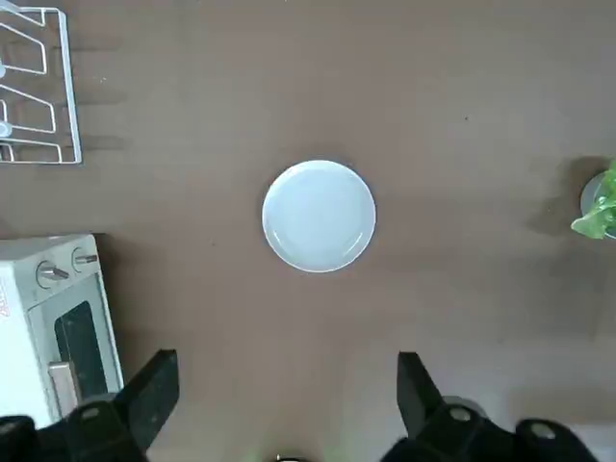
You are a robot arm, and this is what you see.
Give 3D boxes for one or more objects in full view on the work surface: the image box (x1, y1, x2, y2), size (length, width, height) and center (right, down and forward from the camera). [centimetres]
1. white plate: [262, 160, 376, 272]; [18.0, 17.9, 1.6]; [1.7, -2.3, 62.0] cm

